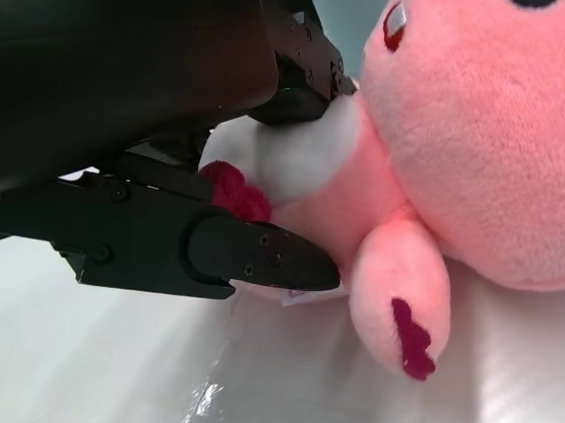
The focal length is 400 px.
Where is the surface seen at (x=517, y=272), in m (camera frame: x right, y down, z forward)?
(0.066, 0.017, 0.111)

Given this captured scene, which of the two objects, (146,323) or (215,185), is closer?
(215,185)

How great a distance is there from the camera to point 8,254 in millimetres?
309

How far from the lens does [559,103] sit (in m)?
0.091

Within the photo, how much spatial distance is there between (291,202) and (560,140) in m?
0.072

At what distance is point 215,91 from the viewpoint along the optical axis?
3.09 inches

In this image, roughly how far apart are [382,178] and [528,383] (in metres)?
0.075

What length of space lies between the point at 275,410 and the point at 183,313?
71 mm

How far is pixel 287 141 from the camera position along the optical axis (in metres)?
0.129

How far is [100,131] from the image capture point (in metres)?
0.064

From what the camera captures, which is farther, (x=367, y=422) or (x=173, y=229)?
(x=367, y=422)

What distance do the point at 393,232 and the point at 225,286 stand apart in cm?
5.3

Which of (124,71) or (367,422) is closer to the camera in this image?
(124,71)

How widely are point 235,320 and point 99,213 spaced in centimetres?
10.7

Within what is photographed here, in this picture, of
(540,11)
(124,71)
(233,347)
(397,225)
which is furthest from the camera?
(233,347)

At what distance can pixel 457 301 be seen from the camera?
14.6 cm

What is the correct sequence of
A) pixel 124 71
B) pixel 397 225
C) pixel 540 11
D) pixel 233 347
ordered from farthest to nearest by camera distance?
pixel 233 347, pixel 397 225, pixel 540 11, pixel 124 71

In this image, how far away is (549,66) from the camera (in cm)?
9.1

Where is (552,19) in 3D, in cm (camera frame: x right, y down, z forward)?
(6.3, -4.5, 9.1)

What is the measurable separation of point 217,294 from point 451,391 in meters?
0.080

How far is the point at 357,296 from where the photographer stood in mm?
112

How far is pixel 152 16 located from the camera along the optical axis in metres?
0.066

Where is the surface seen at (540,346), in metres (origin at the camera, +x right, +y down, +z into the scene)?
(0.080, 0.042, 0.125)
